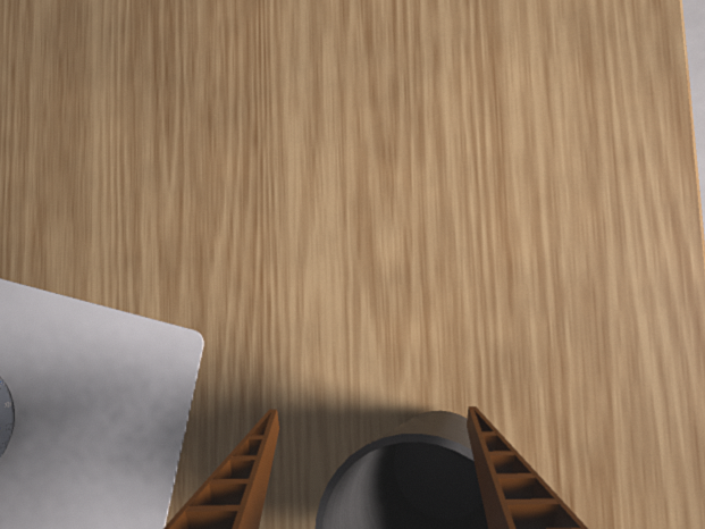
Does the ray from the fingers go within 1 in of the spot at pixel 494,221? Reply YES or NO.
NO
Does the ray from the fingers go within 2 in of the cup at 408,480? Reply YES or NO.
NO
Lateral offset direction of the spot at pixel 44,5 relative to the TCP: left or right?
left
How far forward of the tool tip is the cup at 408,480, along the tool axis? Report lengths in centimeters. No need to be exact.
5 cm
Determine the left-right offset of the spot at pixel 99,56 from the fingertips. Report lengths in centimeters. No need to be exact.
left: 18 cm
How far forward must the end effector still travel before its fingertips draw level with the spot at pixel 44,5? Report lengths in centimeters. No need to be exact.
25 cm
